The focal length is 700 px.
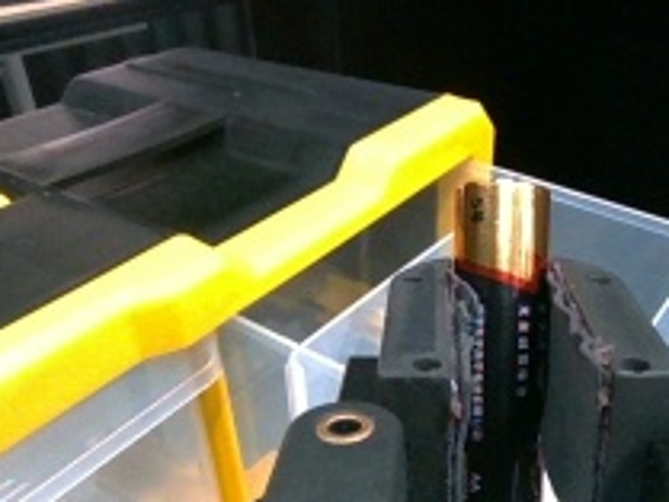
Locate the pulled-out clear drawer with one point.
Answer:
(651, 276)

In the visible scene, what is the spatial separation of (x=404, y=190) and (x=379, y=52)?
4.133 ft

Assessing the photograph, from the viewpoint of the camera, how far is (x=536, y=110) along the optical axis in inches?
49.53

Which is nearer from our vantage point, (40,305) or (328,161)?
(40,305)

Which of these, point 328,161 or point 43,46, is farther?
point 43,46

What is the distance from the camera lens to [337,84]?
0.900ft

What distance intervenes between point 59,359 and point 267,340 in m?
0.046

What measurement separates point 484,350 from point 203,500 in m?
0.138

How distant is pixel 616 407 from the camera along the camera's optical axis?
7.2 cm

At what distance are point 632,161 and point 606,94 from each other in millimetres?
130

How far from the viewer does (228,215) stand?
200 millimetres

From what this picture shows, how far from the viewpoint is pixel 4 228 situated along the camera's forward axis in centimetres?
18.3

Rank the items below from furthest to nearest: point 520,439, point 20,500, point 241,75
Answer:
1. point 241,75
2. point 20,500
3. point 520,439

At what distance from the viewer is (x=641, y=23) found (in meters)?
1.062

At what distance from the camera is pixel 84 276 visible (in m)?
0.161

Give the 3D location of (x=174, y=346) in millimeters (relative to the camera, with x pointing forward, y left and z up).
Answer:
(160, 35, -22)

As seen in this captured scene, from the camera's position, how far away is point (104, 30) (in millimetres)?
1209

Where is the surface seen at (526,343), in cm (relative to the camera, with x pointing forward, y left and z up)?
(9.3, -2.7, -1.3)
